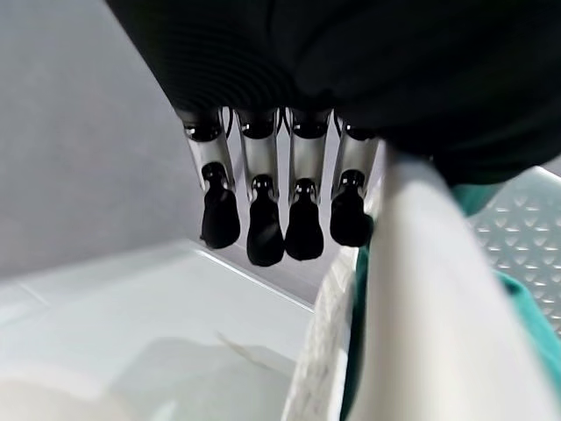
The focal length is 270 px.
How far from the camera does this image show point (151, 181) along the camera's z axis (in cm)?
48.0

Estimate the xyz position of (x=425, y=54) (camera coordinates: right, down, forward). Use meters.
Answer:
(0.030, -0.037, 0.059)

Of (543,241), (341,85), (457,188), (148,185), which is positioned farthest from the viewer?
(148,185)

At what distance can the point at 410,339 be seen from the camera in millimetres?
60

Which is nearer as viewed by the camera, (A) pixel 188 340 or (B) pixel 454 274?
(B) pixel 454 274

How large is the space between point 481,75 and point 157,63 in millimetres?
71

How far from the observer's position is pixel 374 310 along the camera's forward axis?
72 millimetres

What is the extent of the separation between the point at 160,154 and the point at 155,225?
0.124 meters

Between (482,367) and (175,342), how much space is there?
9.35 inches

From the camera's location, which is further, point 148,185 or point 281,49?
point 148,185

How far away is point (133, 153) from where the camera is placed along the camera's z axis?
0.481 metres

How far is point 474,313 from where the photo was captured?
0.211 feet

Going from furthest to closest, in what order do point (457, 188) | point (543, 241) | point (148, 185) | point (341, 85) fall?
point (148, 185) → point (543, 241) → point (457, 188) → point (341, 85)

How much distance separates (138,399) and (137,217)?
372 mm

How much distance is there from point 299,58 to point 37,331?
0.246 metres

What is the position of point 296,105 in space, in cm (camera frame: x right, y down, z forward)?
(0.2, -2.9, 6.6)

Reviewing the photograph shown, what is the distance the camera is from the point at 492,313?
6.6cm

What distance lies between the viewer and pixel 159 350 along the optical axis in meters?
0.224

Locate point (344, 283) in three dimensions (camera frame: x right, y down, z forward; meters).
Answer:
(0.022, 0.022, 0.106)

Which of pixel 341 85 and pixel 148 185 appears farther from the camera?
pixel 148 185

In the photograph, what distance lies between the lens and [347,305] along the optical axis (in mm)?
95

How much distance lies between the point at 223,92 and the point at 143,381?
207 millimetres

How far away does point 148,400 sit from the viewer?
18.1cm
